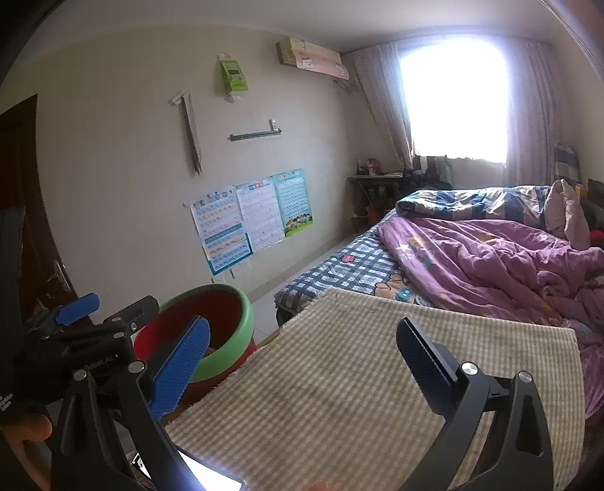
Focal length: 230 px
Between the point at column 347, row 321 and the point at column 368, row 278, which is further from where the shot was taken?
The point at column 368, row 278.

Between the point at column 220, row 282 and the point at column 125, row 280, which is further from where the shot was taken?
The point at column 220, row 282.

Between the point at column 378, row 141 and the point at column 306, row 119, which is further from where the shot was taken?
The point at column 378, row 141.

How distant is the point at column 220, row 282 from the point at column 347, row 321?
It's about 5.0ft.

